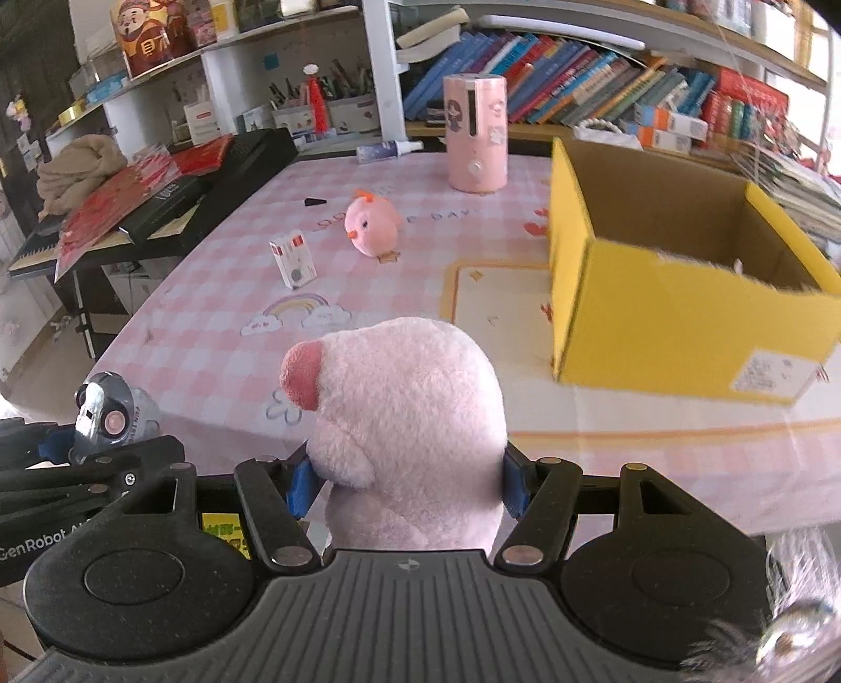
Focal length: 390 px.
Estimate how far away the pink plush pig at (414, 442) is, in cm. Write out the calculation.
Actual size ≈ 5.5 cm
Opposite edges: (313, 465), (505, 422)
Apparent size = √((505 − 313)² + (465 − 422)²) = 197 px
Distance from the camera = focal length × actual size / apparent size = 390 × 5.5 / 197 = 10.9 cm
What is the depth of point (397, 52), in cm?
55.5
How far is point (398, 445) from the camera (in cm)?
10.1
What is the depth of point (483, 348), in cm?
29.9
